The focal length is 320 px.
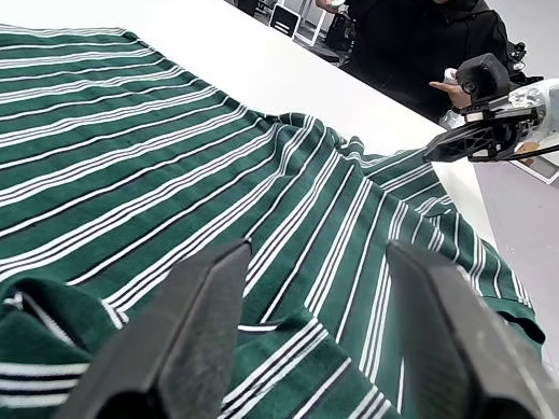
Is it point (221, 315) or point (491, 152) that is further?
point (491, 152)

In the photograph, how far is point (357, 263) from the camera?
0.730ft

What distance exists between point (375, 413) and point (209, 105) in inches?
11.63

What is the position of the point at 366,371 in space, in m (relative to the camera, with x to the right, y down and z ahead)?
(0.043, 0.080, 0.158)

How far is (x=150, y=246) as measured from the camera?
0.17 m

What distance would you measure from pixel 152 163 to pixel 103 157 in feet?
0.09

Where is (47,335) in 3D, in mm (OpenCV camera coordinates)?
(-66, 36, 100)

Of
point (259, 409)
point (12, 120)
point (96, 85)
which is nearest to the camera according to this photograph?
point (259, 409)

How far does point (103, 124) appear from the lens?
0.24 m

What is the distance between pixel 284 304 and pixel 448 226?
0.678 ft

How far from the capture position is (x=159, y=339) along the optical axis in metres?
0.06

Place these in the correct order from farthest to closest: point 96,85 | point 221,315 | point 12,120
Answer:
1. point 96,85
2. point 12,120
3. point 221,315

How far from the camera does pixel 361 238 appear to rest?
0.815 feet

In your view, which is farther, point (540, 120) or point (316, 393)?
point (540, 120)

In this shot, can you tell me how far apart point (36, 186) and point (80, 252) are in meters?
0.05

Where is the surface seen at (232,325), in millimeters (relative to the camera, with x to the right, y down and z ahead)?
(-12, 30, 84)

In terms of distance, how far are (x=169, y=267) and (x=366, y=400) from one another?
0.11 m

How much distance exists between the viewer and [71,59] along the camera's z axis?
11.78 inches

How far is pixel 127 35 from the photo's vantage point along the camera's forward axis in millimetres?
384

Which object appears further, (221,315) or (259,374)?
(259,374)

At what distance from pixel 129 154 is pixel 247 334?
0.14 m

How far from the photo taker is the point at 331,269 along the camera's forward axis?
8.08 inches

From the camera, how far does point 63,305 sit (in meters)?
0.11
